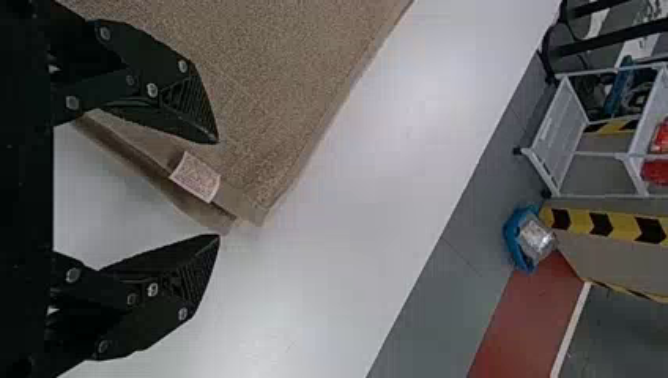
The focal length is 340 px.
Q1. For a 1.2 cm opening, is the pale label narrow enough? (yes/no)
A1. no

